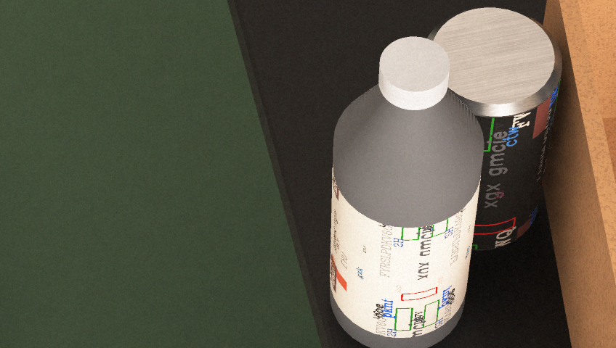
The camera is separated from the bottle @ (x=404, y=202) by 901mm.
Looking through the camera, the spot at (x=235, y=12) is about 1142mm away.
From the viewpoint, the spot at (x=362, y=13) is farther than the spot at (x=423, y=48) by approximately 254mm.
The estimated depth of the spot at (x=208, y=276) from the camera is 1764mm.
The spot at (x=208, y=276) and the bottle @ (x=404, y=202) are 876mm apart.
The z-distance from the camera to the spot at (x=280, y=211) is 1803mm.
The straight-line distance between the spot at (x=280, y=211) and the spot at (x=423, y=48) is 932mm.
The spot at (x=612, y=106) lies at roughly 1080mm from the camera.
